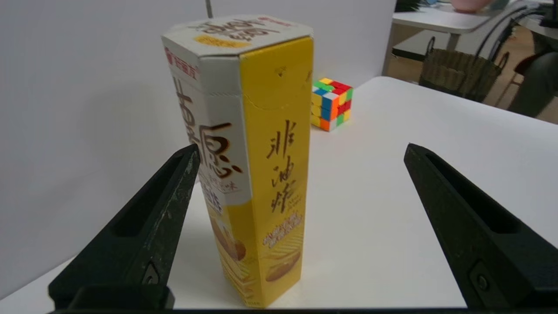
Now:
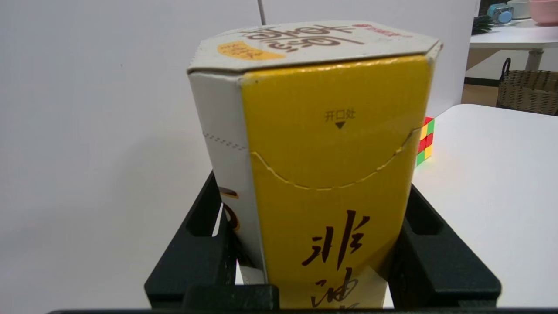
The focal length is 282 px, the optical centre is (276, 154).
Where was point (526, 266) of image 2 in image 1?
[396, 201]
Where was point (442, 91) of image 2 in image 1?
[366, 63]
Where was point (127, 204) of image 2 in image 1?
[72, 148]
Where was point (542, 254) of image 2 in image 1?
[408, 193]
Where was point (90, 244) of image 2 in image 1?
[35, 183]
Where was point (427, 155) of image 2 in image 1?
[346, 118]
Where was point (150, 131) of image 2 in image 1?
[93, 81]
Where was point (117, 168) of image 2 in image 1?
[62, 114]
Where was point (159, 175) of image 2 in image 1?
[103, 122]
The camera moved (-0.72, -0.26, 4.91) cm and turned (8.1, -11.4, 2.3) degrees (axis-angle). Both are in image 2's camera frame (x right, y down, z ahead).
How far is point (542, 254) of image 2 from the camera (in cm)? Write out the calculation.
In image 1: (408, 193)
Lens distortion: small
With the camera's turn undone = (408, 193) rotated by (-8.1, 11.4, -2.3) degrees = (493, 235)
Parallax in x = 493 − 542 = -49 px
Pixels from centre = 493 − 276 = 217 px
Depth = (focal length × move right − pixels from centre × move ahead) ÷ parallax = (282 × (-0.72) − 217 × 4.91) ÷ (-49) = (-203.04 − 1065.47) ÷ (-49) = -1268.51 ÷ (-49) = 25.9 cm
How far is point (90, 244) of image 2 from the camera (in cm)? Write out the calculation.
In image 1: (35, 183)
Lens distortion: small
With the camera's turn undone = (35, 183) rotated by (-8.1, 11.4, -2.3) degrees = (116, 225)
Parallax in x = 116 − 90 = 26 px
Pixels from centre = 116 − 276 = -160 px
Depth = (focal length × move right − pixels from centre × move ahead) ÷ parallax = (282 × (-0.72) − (-160) × 4.91) ÷ 26 = (-203.04 − (-785.6)) ÷ 26 = 582.56 ÷ 26 = 22.4 cm
